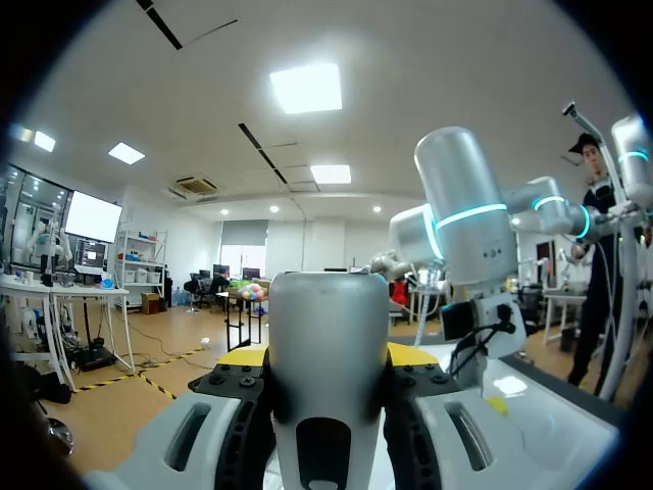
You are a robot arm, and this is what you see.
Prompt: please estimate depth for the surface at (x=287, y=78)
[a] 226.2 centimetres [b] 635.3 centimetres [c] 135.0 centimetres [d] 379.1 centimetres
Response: [c]

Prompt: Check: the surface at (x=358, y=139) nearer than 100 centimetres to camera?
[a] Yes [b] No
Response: [b]

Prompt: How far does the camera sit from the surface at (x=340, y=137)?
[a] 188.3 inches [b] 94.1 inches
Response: [b]

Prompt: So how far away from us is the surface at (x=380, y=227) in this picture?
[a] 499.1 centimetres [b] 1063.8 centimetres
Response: [a]

